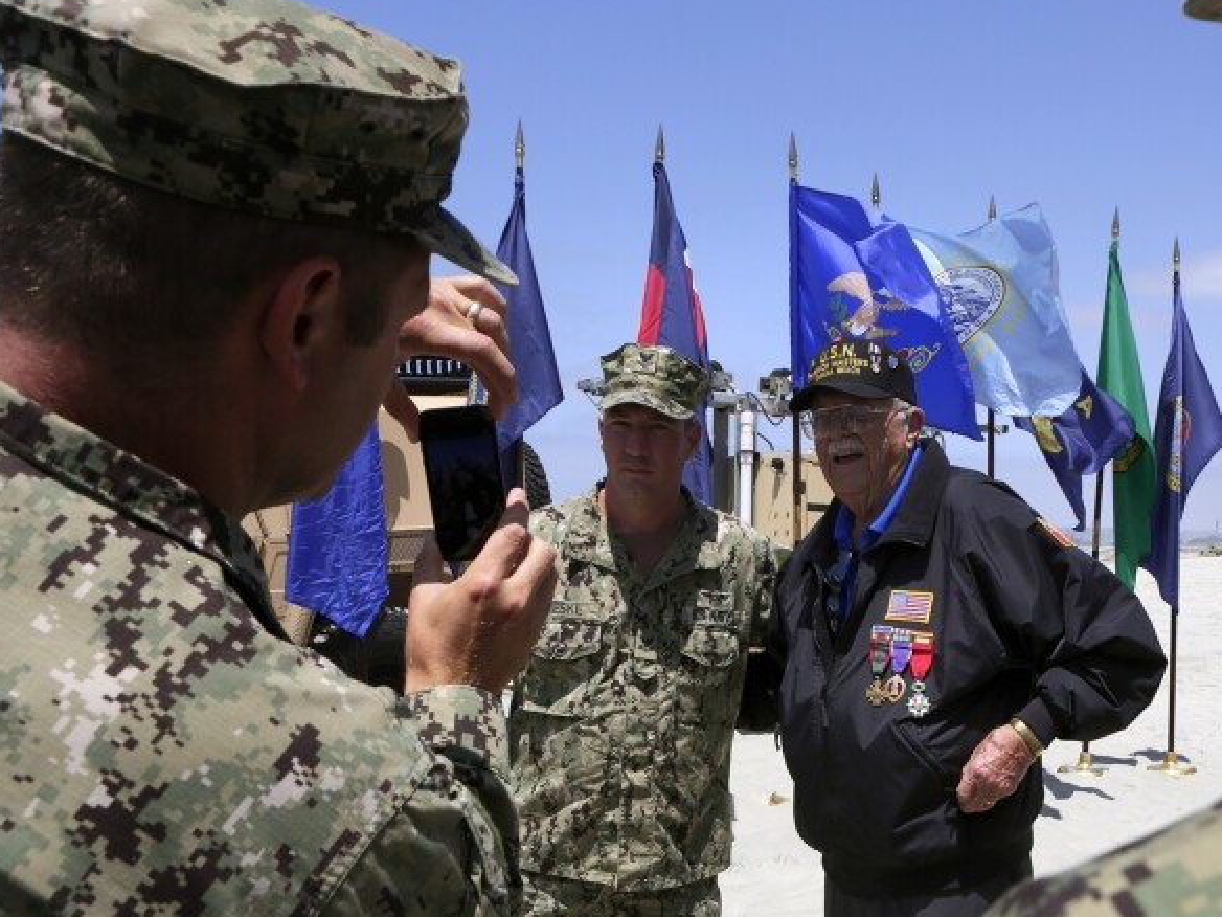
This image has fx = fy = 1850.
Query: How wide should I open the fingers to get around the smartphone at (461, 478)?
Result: 5.1 centimeters
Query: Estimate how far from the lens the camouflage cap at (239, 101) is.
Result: 91.8 centimeters
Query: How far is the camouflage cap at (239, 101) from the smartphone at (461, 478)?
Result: 36.8 centimeters
